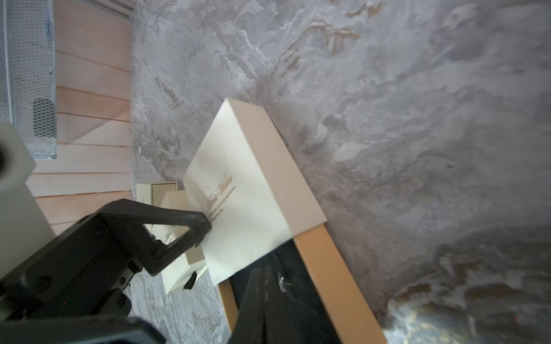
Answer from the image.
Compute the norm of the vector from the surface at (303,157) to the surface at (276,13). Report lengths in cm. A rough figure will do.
10cm.
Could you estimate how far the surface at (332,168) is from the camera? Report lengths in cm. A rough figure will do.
11cm.
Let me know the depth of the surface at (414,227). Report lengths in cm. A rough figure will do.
9cm.
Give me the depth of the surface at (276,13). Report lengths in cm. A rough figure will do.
14cm.
